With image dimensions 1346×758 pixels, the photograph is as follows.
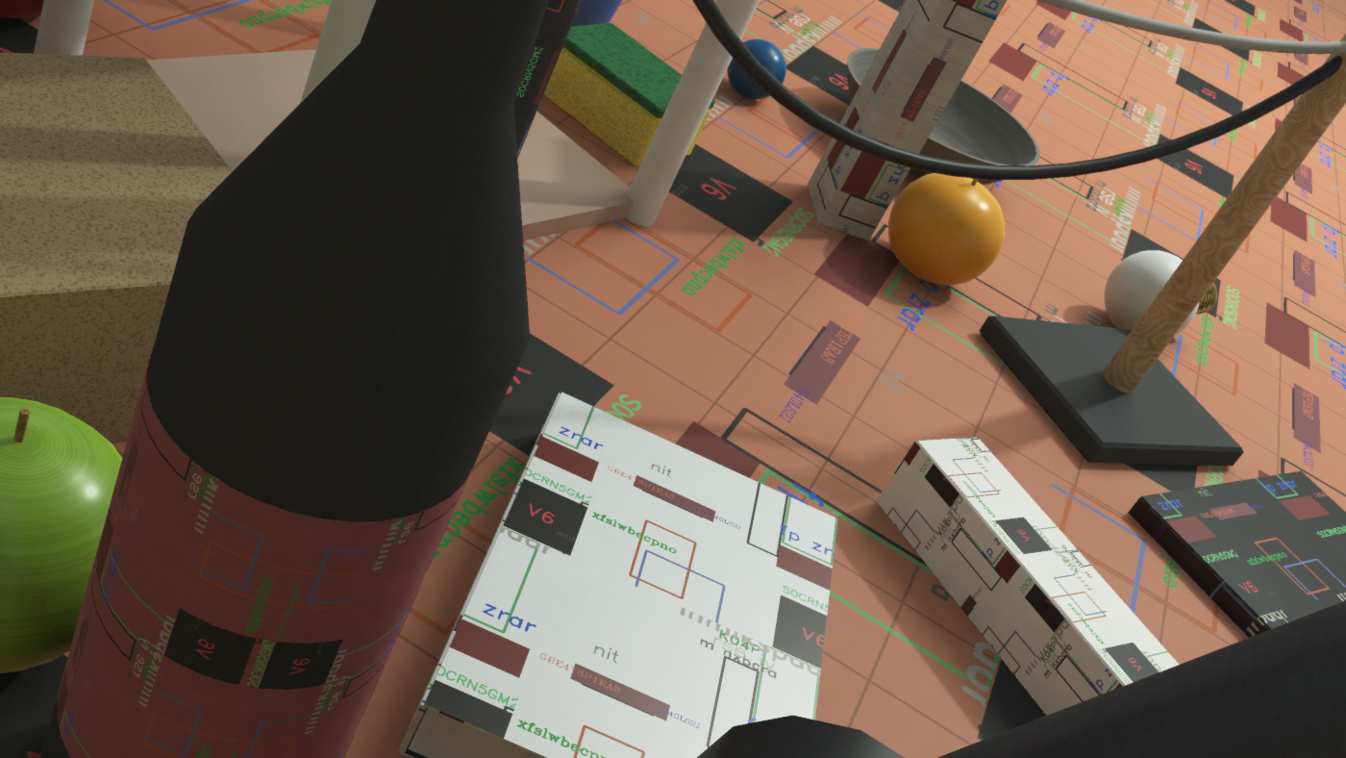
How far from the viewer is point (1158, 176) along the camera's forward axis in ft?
4.13

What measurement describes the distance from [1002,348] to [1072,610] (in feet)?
0.89

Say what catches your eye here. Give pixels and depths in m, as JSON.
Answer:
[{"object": "book", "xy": [630, 606], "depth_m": 0.521}]

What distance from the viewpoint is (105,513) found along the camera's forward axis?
40.5 cm

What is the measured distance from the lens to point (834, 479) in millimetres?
685

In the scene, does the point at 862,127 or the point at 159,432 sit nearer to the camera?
the point at 159,432

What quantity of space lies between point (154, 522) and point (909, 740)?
33.4 cm

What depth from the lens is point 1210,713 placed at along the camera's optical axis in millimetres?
262

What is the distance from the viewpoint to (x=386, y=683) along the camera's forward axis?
0.48 m

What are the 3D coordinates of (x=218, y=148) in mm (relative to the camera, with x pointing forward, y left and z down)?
(672, 206, -105)

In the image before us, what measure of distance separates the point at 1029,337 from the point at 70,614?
1.956 feet

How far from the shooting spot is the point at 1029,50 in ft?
4.61

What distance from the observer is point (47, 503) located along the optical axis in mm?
392

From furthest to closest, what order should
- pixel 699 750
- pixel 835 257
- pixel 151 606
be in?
pixel 835 257 → pixel 699 750 → pixel 151 606

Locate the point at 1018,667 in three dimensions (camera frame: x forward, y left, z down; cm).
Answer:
(62.0, -14.5, 12.1)

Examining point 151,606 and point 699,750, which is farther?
point 699,750

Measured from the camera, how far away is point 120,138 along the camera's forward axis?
0.54 m

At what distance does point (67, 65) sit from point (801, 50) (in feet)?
2.23
